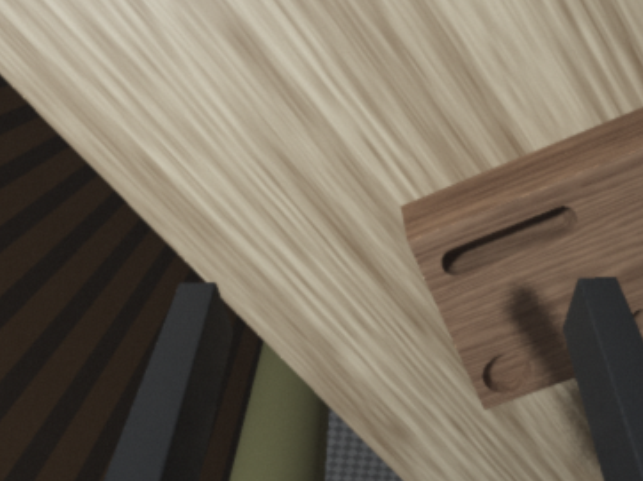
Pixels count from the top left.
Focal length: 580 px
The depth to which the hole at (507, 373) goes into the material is 1.2 centimetres.
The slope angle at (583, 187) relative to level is 0°.
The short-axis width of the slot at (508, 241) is 1.9 centimetres.
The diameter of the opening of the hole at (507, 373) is 3.3 centimetres.
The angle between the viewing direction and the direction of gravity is 26°.
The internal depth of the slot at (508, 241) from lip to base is 2.8 centimetres.
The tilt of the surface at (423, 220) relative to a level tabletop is 90°.
